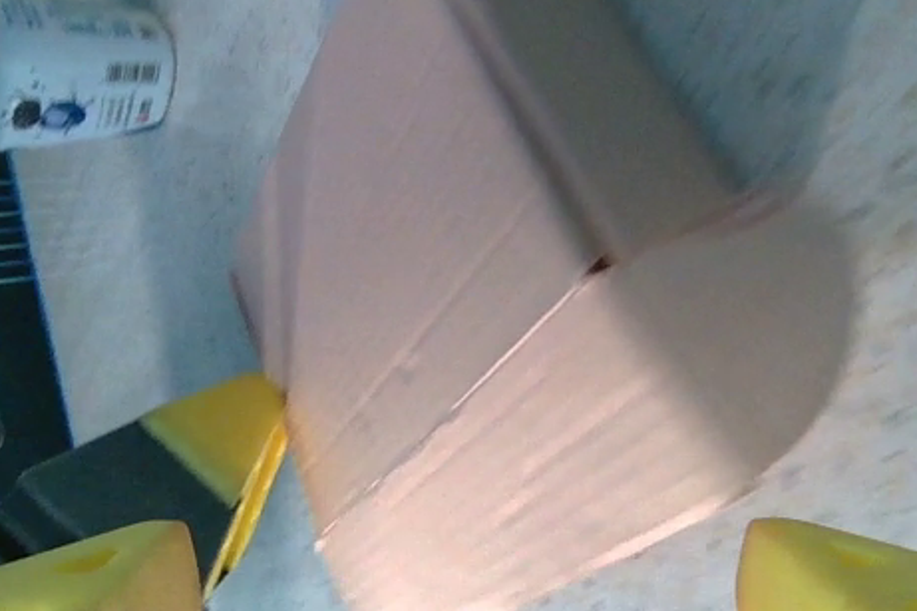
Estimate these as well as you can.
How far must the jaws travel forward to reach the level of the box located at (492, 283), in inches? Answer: about 2.4 in
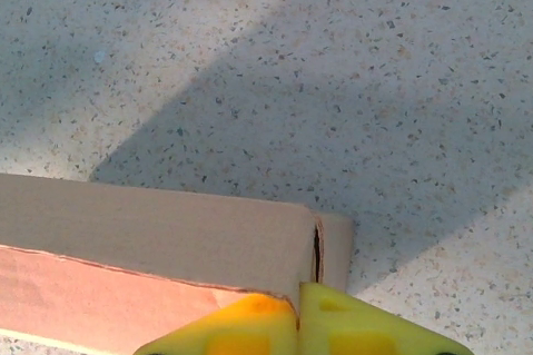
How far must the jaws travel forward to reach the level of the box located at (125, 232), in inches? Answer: about 0.8 in
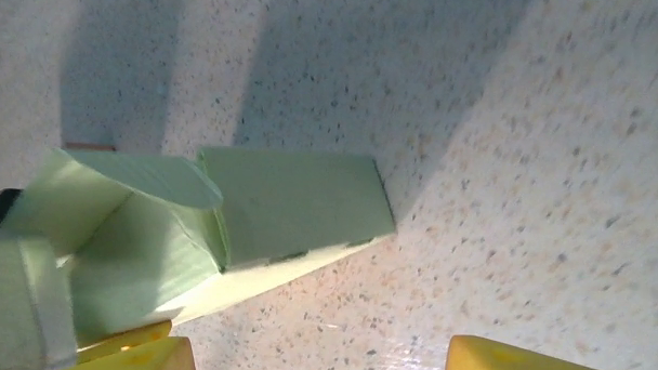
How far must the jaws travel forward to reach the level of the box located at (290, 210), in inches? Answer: about 2.7 in
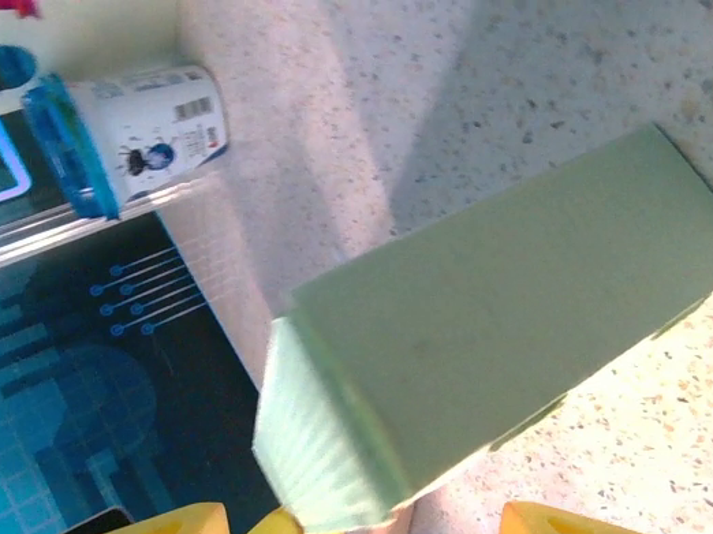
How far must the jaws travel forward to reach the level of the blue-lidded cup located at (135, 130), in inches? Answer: about 11.3 in
